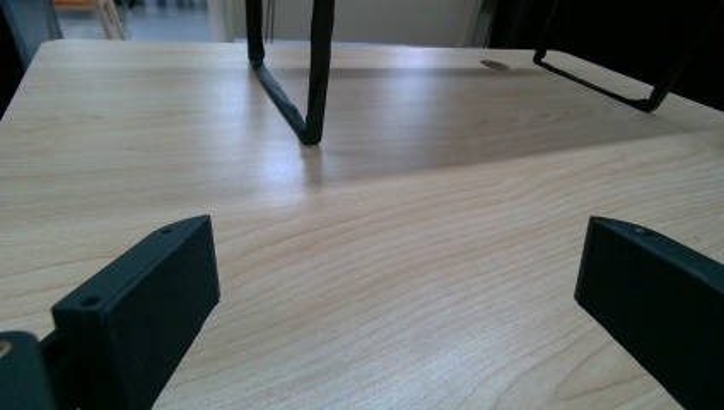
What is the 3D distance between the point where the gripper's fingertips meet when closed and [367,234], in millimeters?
103

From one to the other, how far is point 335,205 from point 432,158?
0.345 feet

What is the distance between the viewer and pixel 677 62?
1.436 ft

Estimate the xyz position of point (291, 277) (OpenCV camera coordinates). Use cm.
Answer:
(-3.5, 3.6, 18.4)

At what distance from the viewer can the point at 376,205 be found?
0.238 metres

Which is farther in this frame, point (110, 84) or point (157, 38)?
point (157, 38)

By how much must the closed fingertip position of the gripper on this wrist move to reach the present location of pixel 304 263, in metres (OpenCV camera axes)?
(-0.039, 0.023, 0.079)

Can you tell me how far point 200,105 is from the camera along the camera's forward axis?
319mm

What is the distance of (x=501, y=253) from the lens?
0.217 metres

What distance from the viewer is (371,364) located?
15.3cm

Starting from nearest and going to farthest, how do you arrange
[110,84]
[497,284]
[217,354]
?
[217,354], [497,284], [110,84]

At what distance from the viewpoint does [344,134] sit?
1.017 feet

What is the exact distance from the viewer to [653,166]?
1.114 ft

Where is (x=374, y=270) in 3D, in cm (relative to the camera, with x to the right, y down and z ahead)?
(0.7, 3.4, 19.4)

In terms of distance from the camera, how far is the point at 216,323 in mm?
158

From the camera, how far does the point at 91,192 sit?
214 mm

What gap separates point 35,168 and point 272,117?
0.164m

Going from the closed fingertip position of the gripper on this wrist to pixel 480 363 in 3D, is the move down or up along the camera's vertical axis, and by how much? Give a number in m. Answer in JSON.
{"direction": "down", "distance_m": 0.060}

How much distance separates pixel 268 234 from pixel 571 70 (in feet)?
1.907

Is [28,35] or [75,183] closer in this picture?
[75,183]

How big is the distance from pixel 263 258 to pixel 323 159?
0.106 metres

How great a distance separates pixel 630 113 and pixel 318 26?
0.419 metres

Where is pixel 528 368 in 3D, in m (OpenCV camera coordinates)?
(0.073, 0.071, 0.160)

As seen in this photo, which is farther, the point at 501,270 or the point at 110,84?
the point at 110,84

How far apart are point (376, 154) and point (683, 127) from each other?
402 millimetres

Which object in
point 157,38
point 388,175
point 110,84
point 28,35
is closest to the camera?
point 388,175

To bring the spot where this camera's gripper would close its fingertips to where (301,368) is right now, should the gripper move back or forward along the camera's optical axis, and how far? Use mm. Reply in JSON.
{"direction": "forward", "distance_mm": 34}
